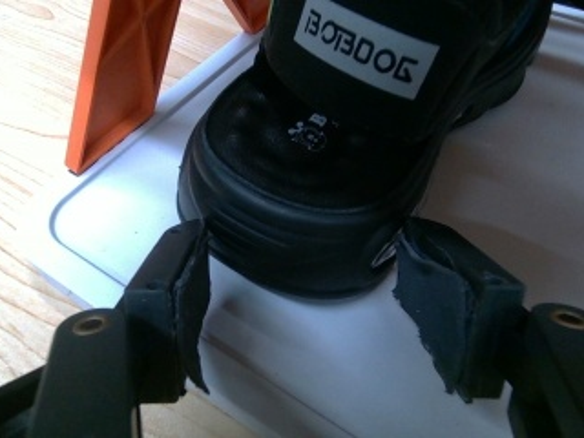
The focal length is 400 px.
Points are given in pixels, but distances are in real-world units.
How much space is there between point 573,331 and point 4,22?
0.903 ft

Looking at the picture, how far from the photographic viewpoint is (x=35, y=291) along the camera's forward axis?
11.9cm

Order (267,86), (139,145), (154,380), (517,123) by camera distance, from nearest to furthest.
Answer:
(154,380) < (267,86) < (139,145) < (517,123)

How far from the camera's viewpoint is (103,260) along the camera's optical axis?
0.389 ft

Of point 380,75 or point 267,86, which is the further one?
point 267,86

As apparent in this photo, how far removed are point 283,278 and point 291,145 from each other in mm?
37

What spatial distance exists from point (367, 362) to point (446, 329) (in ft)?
0.11

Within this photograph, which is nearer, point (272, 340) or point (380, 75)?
point (380, 75)

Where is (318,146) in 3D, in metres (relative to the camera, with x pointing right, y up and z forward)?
(0.007, 0.020, 0.111)

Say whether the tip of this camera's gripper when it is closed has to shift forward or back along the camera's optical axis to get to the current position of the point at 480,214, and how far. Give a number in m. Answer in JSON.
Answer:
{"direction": "forward", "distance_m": 0.028}

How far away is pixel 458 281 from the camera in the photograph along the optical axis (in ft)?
0.24

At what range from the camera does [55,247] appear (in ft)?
0.39

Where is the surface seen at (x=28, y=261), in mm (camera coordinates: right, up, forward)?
(-86, -14, 124)

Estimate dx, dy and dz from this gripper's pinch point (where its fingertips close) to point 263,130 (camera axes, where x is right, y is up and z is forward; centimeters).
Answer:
(-1.2, 3.2, 0.1)

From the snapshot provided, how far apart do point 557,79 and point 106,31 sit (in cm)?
19.7

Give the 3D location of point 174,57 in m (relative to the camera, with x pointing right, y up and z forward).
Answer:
(-0.059, 0.081, 0.196)

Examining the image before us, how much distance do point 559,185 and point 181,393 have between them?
15.1 cm

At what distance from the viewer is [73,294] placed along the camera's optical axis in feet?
0.39

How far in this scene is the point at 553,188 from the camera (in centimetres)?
15.0

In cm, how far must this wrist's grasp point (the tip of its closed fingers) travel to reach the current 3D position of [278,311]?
2.1

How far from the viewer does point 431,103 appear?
0.09 m

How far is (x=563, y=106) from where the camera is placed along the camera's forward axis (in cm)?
18.0

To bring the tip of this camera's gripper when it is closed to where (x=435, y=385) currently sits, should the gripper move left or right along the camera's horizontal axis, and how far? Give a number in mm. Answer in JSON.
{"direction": "right", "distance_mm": 34}

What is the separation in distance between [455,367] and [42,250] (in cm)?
11.6

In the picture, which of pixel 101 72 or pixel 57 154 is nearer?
pixel 101 72

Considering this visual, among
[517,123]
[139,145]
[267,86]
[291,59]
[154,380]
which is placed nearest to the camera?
[154,380]

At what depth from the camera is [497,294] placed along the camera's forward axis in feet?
0.22
